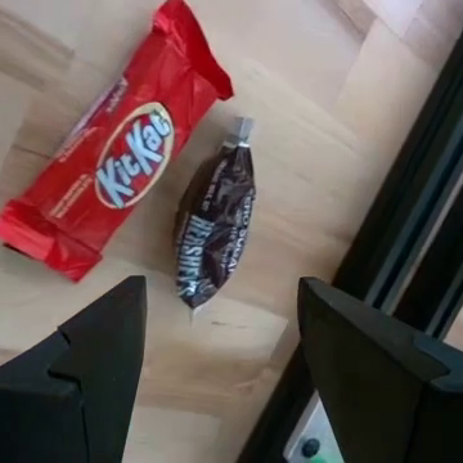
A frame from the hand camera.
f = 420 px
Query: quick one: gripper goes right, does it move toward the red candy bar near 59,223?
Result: Nope.
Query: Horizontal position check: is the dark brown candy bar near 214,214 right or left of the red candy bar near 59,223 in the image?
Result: right
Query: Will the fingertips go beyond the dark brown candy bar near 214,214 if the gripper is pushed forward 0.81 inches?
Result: Nope.
